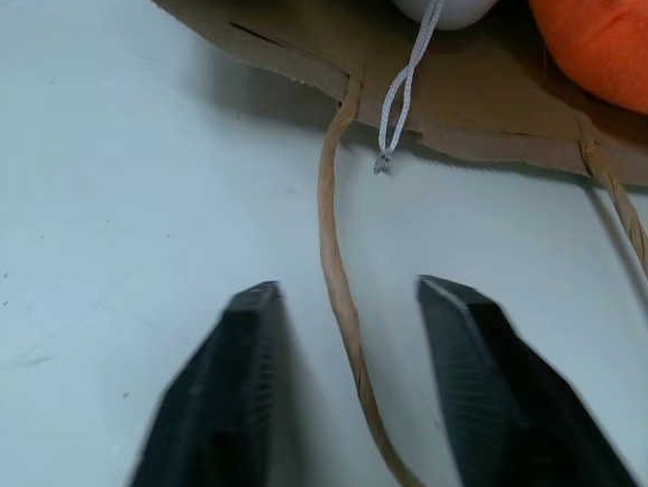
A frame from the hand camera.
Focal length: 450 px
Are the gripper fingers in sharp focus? No, the dark fingers look blurry.
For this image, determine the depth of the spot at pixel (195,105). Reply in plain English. It's roughly 13.1 centimeters from the lens.
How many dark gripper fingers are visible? Two
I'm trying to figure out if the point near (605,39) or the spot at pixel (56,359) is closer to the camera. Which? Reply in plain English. The spot at pixel (56,359) is nearer.
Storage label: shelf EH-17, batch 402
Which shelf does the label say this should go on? EH-17
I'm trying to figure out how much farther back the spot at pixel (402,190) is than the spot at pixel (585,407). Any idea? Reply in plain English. Looks like 5.9 centimeters.
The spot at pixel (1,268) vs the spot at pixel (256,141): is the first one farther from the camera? nope
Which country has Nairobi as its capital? Kenya
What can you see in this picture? Two dark gripper fingers are held over a white surface on either side of a twisted brown paper cord attached to a piece of brown cardboard or paper, with an orange object and a white object resting near the top.
